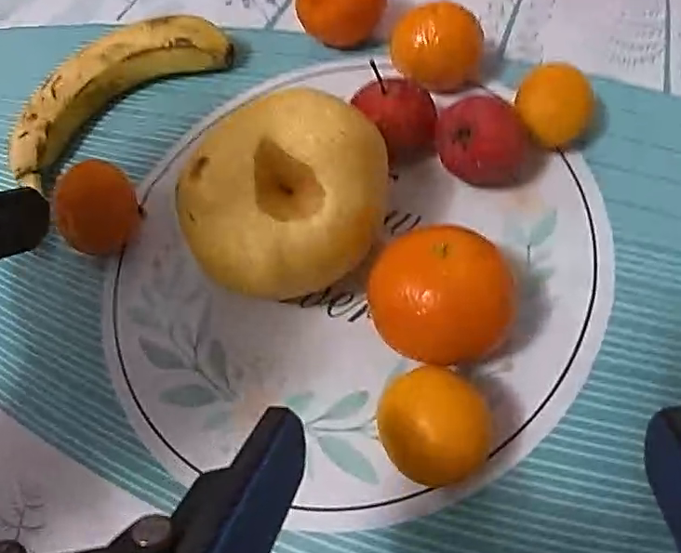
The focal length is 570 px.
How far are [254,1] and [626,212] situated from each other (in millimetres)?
242

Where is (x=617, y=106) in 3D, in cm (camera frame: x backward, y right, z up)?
(-21.7, 11.8, 7.5)

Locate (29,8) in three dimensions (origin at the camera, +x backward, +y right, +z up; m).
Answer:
(-0.392, -0.278, 0.216)

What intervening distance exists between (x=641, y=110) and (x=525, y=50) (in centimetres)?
6.3

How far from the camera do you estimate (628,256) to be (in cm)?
18.5

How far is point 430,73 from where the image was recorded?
0.22 meters

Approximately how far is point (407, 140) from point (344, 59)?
81 mm

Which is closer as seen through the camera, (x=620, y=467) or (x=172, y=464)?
(x=620, y=467)

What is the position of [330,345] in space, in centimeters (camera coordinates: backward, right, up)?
(-19.6, -0.4, -2.4)

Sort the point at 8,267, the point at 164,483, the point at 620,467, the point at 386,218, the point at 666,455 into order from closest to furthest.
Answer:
the point at 666,455, the point at 620,467, the point at 164,483, the point at 386,218, the point at 8,267

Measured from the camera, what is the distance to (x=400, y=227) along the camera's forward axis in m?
0.21

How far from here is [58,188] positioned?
0.726 ft

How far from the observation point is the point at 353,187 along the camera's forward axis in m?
0.17

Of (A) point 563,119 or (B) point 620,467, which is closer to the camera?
(B) point 620,467

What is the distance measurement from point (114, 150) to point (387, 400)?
19.8 centimetres

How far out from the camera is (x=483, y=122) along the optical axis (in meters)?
0.19

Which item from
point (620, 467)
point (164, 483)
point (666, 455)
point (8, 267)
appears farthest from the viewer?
point (8, 267)

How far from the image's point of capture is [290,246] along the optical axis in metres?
0.17

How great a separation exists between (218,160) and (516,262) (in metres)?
0.11

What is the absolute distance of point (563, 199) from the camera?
0.20 metres

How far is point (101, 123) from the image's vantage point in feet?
0.93

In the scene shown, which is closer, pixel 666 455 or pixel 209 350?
pixel 666 455

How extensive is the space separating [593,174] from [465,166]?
0.05 metres
